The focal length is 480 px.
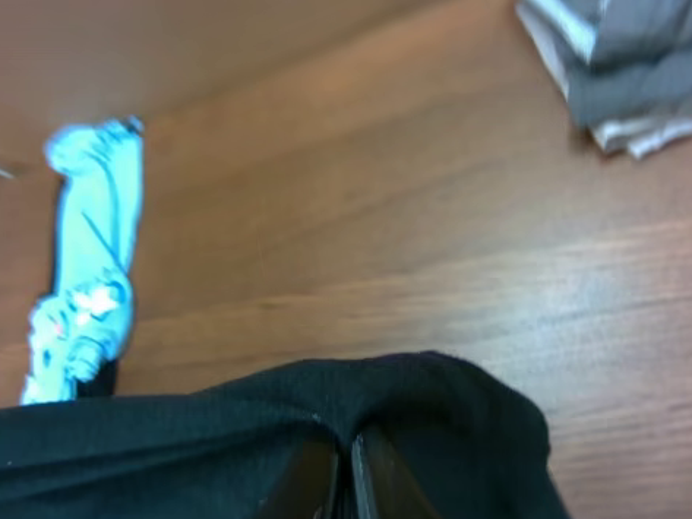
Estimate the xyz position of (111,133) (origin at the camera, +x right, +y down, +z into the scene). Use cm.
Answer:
(-41.8, -22.4, 84.1)

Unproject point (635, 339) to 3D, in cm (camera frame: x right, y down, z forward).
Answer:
(27.1, 7.5, 44.1)

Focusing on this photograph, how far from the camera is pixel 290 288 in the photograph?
0.62 metres

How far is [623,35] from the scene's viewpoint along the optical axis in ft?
1.33

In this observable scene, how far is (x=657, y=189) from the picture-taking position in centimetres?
46.8

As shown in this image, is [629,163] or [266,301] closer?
[629,163]

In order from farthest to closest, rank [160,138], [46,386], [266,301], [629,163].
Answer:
[160,138]
[46,386]
[266,301]
[629,163]

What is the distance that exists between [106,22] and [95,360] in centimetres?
47.9

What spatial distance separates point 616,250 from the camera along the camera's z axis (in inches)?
18.46

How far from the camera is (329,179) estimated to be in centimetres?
64.4

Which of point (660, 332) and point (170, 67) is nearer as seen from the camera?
point (660, 332)

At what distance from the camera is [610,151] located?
49.7 centimetres

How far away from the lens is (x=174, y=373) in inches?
26.19

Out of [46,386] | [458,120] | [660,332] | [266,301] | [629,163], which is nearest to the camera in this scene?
[660,332]

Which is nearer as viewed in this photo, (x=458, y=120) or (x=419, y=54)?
(x=458, y=120)

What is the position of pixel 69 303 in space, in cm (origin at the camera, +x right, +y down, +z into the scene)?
(-44.1, 7.0, 75.1)

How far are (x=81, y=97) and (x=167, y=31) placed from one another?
0.23 meters

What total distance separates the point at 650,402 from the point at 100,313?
0.72m

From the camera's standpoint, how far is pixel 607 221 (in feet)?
1.57

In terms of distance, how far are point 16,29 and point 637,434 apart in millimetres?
883

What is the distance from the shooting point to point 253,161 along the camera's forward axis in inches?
28.06

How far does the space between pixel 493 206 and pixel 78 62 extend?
0.64m

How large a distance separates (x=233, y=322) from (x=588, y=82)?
0.50 m
